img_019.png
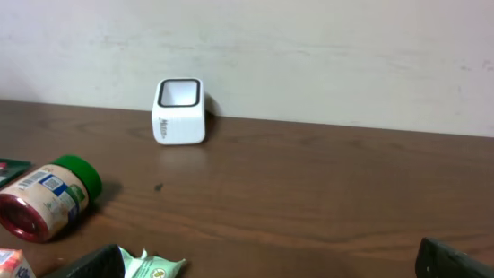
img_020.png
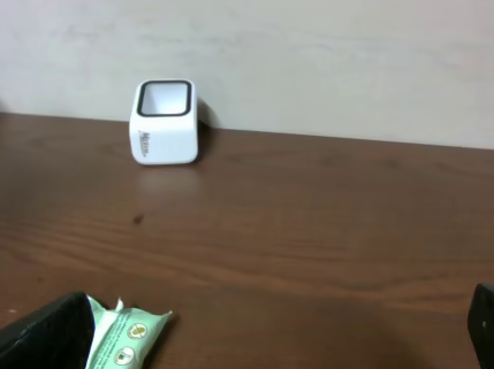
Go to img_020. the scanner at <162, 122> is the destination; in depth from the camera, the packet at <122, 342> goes farther
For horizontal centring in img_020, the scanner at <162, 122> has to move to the right.
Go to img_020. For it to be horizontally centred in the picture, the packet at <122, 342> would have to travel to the right.
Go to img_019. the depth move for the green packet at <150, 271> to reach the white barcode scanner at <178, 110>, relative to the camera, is farther
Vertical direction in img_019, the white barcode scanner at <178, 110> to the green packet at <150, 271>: down.
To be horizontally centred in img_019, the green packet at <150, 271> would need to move right.
